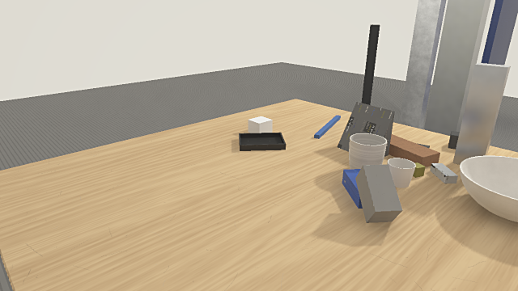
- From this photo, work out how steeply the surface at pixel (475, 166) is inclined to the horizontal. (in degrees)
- 68°
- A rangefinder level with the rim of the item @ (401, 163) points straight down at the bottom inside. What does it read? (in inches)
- 1.7 inches
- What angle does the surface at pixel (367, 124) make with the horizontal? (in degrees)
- 61°
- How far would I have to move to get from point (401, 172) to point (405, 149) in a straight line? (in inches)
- 6.0 inches
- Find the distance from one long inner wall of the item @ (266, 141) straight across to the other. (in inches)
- 3.3 inches
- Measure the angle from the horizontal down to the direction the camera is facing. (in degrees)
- 22°
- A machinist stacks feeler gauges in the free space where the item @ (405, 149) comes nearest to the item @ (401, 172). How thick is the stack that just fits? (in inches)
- 3.1 inches
